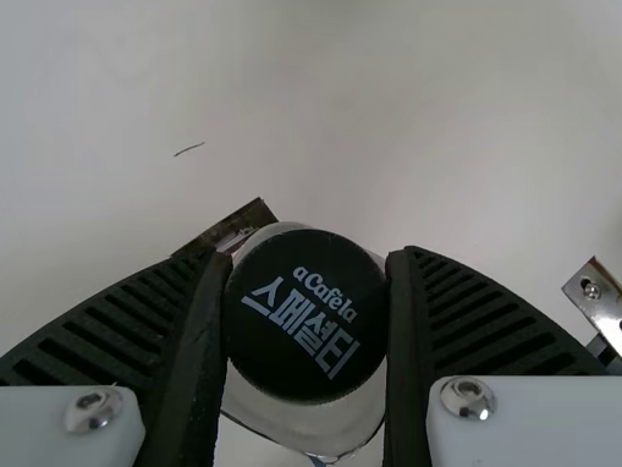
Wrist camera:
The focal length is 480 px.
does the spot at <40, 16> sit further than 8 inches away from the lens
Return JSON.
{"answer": true}
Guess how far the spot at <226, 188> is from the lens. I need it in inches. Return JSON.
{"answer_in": 13.0}
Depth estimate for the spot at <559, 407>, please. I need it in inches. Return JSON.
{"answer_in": 2.6}
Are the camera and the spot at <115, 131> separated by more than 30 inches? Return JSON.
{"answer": false}
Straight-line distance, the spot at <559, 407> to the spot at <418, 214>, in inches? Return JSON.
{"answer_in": 10.8}
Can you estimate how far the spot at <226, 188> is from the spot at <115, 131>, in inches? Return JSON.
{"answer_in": 3.4}
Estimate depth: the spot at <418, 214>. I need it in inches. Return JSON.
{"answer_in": 13.2}
